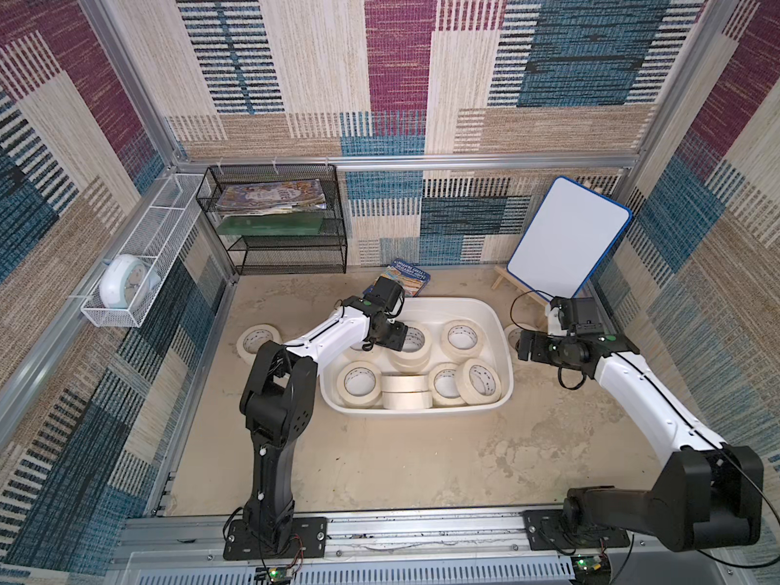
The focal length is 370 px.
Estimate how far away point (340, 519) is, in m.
0.783
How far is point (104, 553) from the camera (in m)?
0.713
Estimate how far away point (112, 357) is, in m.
0.746
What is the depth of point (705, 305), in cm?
79.6
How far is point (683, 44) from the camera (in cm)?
79.2
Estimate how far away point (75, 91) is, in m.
0.675
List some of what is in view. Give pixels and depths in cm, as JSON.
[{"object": "masking tape roll eight", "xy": [390, 399], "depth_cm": 85.2}, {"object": "masking tape roll nine", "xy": [443, 390], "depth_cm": 94.3}, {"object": "masking tape roll three", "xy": [461, 340], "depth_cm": 105.0}, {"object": "masking tape roll five", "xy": [359, 383], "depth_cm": 97.3}, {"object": "masking tape roll seven", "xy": [404, 382], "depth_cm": 87.1}, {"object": "masking tape roll ten", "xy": [477, 381], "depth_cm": 95.9}]
